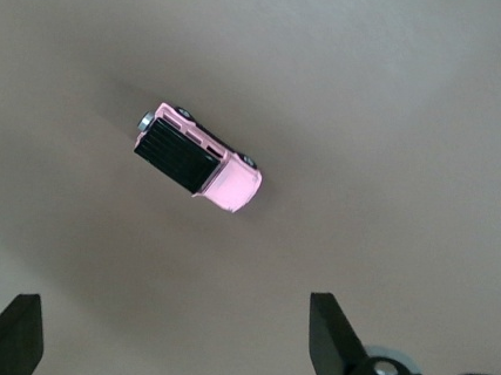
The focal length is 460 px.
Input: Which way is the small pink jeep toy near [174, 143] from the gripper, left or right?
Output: left
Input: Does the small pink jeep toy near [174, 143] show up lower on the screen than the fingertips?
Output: no
